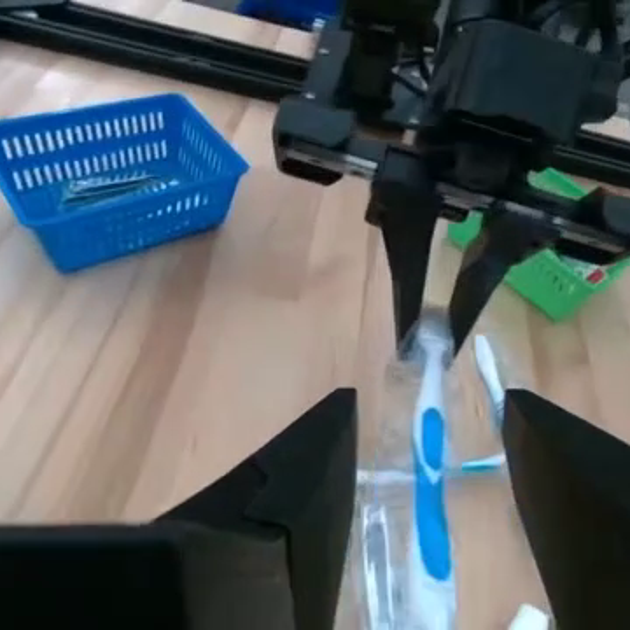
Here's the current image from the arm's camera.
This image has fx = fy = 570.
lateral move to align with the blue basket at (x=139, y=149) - Left: 20.9 centimetres
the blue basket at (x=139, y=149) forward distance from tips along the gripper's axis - 37.9 centimetres
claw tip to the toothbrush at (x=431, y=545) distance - 8.0 centimetres
